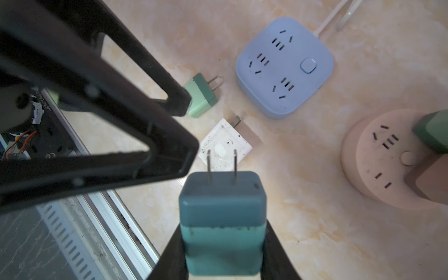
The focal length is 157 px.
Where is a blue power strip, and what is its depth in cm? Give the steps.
Pixel: (283, 65)
Edges: (253, 38), (310, 95)
Span in the image = sqrt((310 - 253)^2 + (95 - 38)^2) = 81 px
True span ≈ 9.7 cm
Depth = focal length * true span / span in the image = 157 * 9.7 / 81 = 18.8 cm
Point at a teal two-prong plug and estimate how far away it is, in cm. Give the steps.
Pixel: (222, 213)
Edges: (180, 221), (266, 218)
Span in the image = sqrt((266 - 180)^2 + (221 - 218)^2) = 86 px
True span ≈ 3.9 cm
Depth = focal length * true span / span in the image = 157 * 3.9 / 86 = 7.1 cm
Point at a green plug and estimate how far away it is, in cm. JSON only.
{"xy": [201, 96], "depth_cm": 20.8}
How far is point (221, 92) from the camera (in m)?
0.232
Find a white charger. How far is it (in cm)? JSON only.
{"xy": [225, 147], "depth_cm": 19.4}
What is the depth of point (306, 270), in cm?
20.1
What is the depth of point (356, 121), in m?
0.202
